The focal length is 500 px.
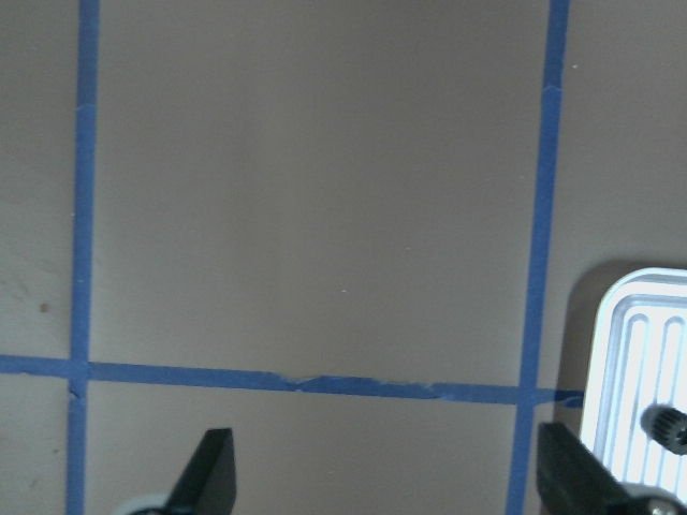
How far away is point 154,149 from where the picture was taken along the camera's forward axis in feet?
0.848

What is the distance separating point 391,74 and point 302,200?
0.261 ft

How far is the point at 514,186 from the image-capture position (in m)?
0.264

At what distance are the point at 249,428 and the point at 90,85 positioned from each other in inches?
7.81

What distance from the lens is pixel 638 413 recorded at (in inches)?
10.75

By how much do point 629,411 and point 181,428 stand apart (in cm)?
24.4

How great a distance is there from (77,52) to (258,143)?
0.102m

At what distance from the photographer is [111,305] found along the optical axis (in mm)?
264

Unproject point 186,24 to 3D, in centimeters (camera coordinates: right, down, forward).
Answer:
(-8.1, -11.9, 25.4)

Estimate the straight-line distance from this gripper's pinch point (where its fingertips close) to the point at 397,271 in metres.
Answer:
0.118

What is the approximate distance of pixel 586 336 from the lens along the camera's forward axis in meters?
0.270

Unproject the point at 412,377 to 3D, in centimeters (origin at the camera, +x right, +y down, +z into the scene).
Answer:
(3.6, 6.5, 27.1)

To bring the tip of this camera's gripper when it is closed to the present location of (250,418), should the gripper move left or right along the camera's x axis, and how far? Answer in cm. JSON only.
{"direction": "left", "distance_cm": 6.3}

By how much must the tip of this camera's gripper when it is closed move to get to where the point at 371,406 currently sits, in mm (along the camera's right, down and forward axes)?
(2, 23, 111)

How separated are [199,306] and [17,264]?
3.84 inches

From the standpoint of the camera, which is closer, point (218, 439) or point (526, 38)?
point (218, 439)

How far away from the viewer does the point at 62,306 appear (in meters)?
0.264

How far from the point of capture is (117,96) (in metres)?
0.256

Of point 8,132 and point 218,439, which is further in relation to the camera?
point 8,132

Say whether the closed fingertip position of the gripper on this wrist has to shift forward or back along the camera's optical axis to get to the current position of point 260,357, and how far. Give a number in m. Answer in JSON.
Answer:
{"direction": "forward", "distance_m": 0.108}

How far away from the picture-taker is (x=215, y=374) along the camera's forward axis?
0.268m

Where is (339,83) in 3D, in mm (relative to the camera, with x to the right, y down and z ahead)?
(-3, -90, 258)

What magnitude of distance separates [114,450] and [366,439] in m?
0.137

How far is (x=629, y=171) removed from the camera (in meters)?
0.264
